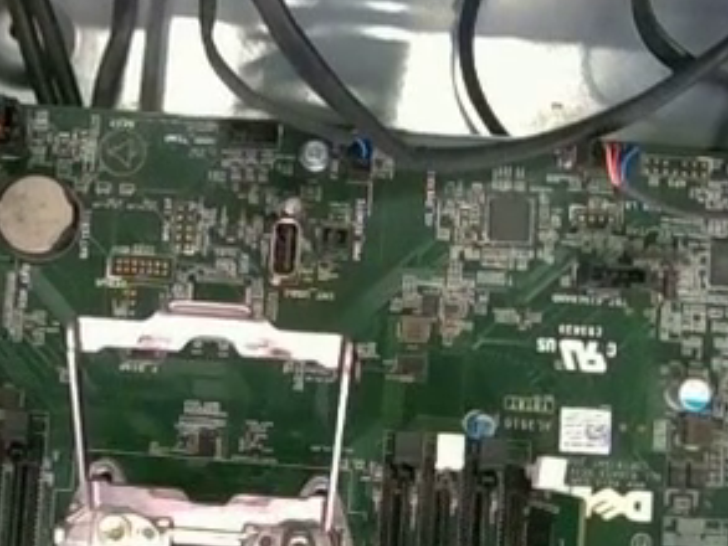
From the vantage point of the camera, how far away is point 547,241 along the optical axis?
0.263m

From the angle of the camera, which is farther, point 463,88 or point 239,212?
point 463,88

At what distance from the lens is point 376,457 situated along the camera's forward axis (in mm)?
252

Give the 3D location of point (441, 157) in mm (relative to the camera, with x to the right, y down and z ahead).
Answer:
(18, -28, 249)

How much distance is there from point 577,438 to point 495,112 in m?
0.090

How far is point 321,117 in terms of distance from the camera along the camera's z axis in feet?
0.881

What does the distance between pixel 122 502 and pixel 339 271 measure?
8.0 cm

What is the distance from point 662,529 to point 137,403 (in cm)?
13.7

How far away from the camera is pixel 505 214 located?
0.262 meters

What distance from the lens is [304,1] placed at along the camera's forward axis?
27.8 centimetres

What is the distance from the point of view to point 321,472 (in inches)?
9.86

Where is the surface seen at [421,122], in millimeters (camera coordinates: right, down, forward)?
(15, -41, 277)

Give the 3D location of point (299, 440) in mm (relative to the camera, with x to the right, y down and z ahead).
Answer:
(-17, 43, 251)

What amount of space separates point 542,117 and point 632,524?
111 millimetres

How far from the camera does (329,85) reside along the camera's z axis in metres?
0.217

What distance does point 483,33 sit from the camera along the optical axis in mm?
281

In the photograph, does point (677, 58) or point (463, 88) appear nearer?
point (677, 58)

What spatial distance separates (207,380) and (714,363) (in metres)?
0.130

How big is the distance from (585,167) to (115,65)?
0.129 metres

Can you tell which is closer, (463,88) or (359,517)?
(359,517)

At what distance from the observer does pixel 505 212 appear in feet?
0.861
